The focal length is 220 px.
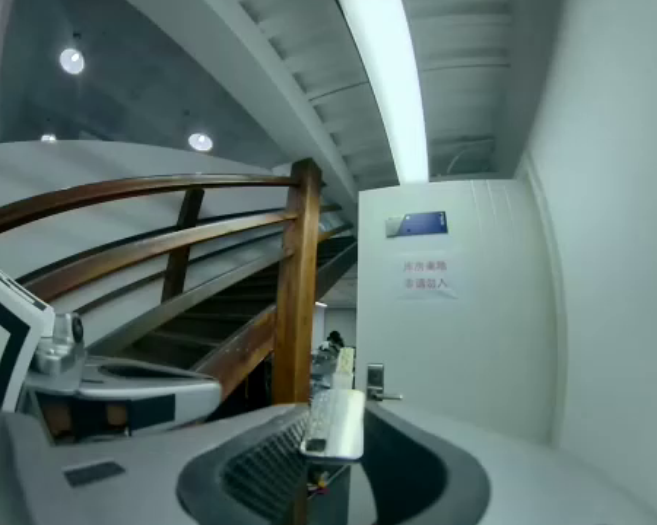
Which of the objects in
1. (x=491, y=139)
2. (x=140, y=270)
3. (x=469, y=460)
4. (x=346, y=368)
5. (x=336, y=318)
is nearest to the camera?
(x=469, y=460)

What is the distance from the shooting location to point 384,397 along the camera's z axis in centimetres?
74.8

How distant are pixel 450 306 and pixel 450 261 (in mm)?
194

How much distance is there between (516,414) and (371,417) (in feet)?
3.295

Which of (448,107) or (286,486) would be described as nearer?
(286,486)

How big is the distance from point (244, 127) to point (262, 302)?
1.764 metres

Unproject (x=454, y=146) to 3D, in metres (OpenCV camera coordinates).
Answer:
(0.862, -0.833, 1.347)

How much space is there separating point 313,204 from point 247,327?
78.6 cm

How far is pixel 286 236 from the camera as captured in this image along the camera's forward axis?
48.51 inches

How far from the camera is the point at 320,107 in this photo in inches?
48.73

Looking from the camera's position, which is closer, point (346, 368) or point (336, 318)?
point (346, 368)

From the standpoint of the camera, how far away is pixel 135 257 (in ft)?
1.514

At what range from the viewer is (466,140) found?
1.279 metres

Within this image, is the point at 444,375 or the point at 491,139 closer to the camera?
the point at 444,375

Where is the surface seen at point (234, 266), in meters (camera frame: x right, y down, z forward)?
(-1.096, 0.027, 2.477)

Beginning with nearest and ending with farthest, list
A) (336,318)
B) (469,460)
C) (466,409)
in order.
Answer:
(469,460), (466,409), (336,318)

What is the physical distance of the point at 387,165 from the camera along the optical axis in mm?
1672

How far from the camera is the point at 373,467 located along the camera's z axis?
73 mm

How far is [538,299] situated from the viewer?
672mm

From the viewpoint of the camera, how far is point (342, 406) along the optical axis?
9.4 centimetres

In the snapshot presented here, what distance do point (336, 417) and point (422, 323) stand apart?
2.809 ft

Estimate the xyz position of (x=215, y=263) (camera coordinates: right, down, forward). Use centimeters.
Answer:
(-122.2, -1.3, 225.9)

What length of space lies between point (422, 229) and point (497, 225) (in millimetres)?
336
